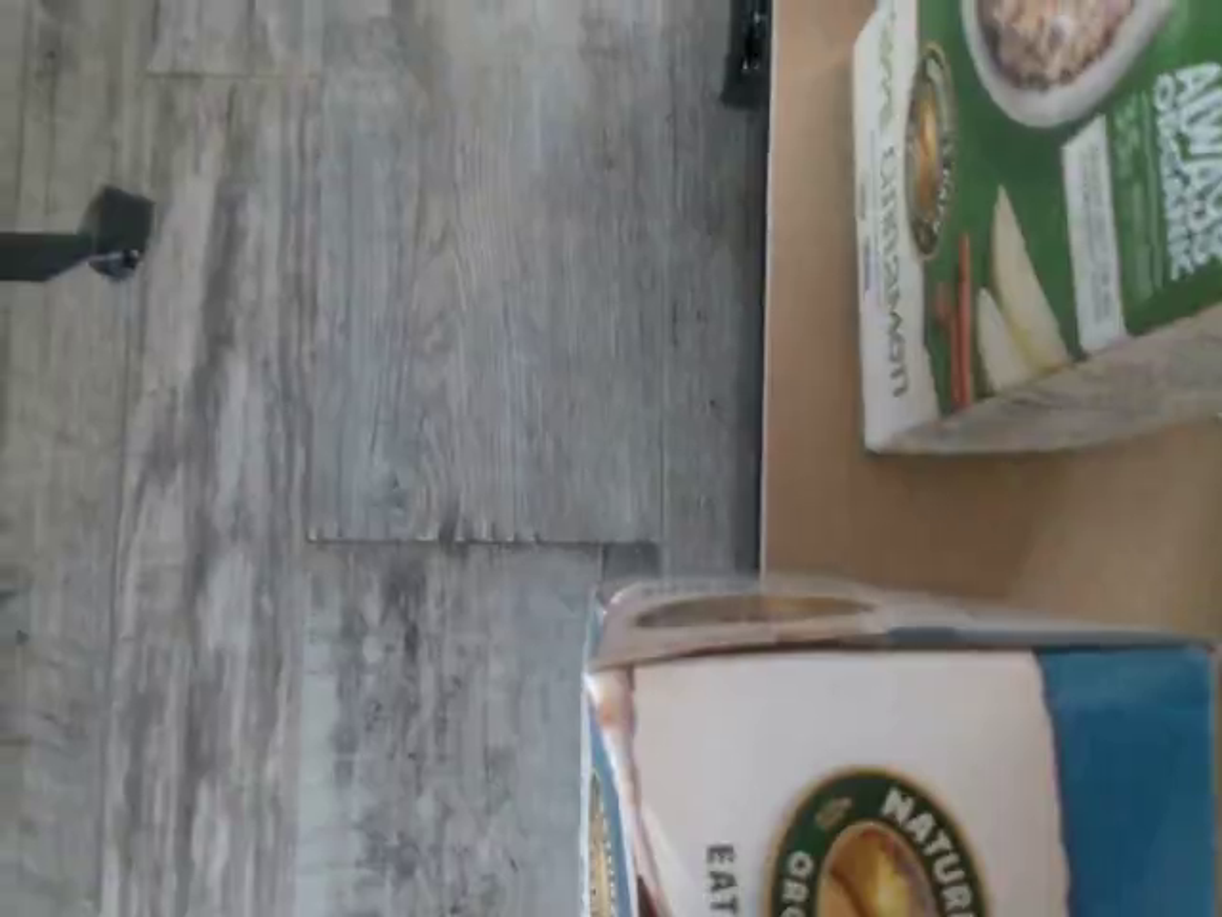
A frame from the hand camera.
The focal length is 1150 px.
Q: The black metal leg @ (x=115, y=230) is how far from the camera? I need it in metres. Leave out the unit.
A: 0.440
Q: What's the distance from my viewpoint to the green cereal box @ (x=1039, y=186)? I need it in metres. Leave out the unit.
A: 0.214
